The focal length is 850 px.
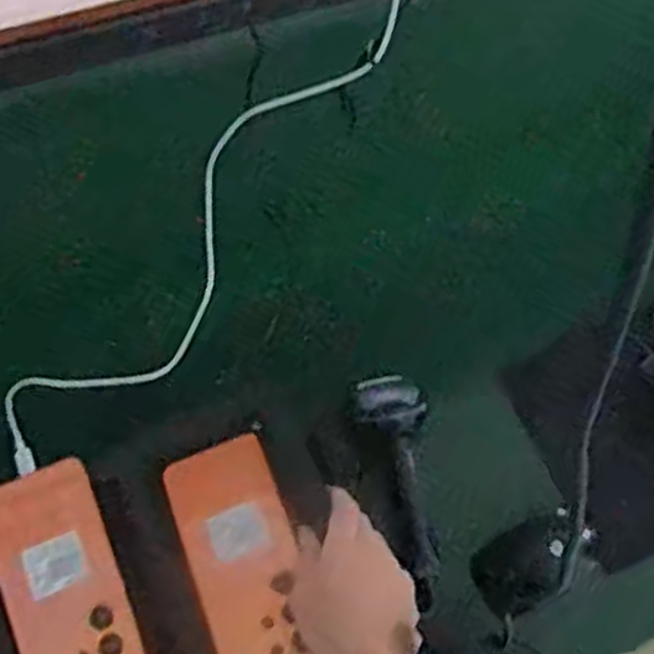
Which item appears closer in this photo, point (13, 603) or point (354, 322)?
point (13, 603)

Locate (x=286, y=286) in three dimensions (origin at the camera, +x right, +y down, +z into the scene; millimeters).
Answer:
(-33, -34, 695)

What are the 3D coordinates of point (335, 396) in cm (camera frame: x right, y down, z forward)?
(0.8, 5.6, 71.8)

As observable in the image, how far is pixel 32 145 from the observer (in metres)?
0.59

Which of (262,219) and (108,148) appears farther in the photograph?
(262,219)

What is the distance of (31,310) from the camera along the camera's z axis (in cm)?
62.2

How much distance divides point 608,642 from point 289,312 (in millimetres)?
371

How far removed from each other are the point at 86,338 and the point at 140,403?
0.07 meters

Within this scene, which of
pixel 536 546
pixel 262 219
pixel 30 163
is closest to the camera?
pixel 30 163

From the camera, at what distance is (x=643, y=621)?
2.342ft

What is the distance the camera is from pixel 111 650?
2.012 ft

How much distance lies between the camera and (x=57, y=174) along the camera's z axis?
0.60 m

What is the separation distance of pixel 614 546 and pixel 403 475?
0.19 meters

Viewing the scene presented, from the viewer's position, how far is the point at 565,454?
74.9 centimetres

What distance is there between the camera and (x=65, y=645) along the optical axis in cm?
61.4

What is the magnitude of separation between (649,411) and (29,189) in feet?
1.84

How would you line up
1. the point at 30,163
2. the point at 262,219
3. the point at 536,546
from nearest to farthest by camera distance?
the point at 30,163, the point at 262,219, the point at 536,546

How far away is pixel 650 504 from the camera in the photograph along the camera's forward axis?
748 millimetres

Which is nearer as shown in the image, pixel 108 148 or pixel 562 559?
pixel 108 148

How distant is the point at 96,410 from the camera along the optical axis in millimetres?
644

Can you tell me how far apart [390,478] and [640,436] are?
23.8cm

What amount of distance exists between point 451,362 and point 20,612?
388mm

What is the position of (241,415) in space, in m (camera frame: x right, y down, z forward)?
(-0.067, 0.068, 0.685)
